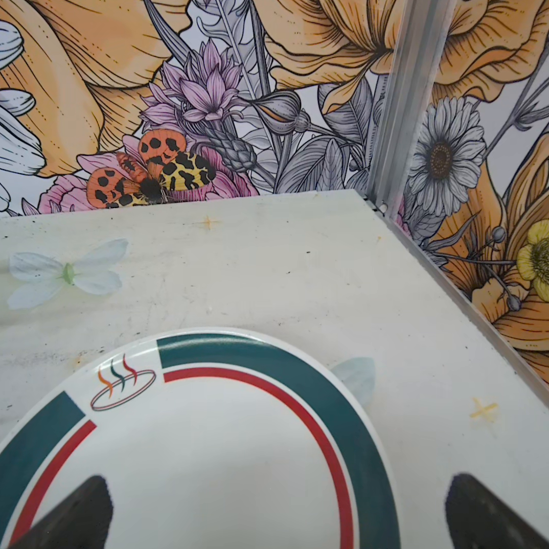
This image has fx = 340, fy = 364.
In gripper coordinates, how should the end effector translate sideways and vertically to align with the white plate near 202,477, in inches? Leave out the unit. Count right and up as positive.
(-1.4, -2.5)
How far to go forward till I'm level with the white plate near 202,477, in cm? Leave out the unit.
5.4
